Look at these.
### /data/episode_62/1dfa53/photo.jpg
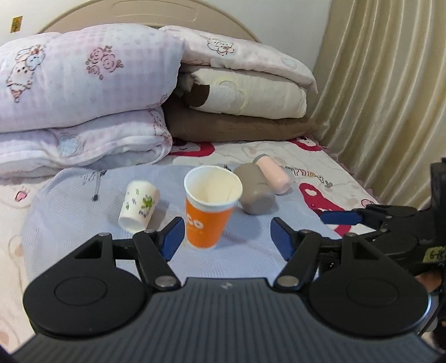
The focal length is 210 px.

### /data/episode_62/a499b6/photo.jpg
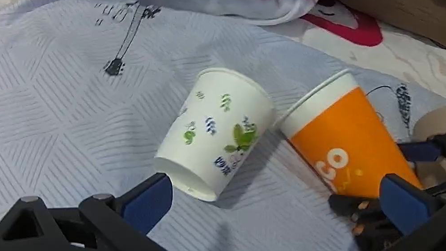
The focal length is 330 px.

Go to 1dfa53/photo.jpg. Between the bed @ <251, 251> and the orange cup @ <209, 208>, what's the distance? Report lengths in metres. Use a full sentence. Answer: A straight line from the bed @ <251, 251> to the orange cup @ <209, 208> would be 0.156 m long.
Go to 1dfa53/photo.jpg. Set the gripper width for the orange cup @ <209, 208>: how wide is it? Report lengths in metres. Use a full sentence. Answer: The true width of the orange cup @ <209, 208> is 0.070 m.
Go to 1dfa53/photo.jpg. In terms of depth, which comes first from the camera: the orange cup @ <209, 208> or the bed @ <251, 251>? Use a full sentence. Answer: Out of the orange cup @ <209, 208> and the bed @ <251, 251>, closest to the camera is the orange cup.
